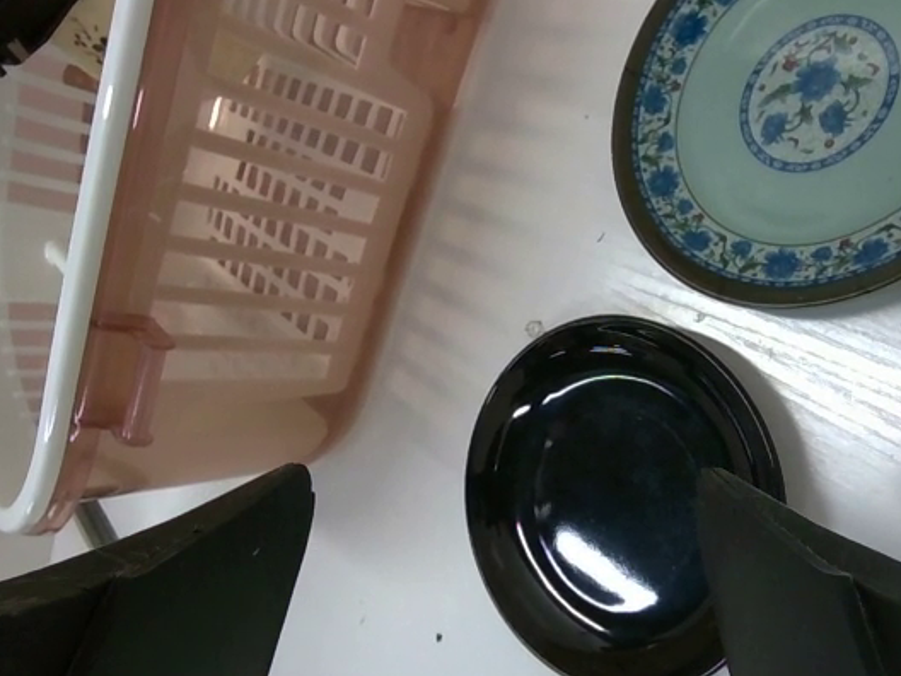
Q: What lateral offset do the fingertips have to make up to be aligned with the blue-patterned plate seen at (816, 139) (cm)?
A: Right 10.6 centimetres
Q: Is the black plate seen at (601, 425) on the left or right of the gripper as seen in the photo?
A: Right
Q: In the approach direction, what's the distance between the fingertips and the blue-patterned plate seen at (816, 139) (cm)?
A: Approximately 13.7 centimetres
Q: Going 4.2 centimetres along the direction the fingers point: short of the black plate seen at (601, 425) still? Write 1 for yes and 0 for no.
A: 1
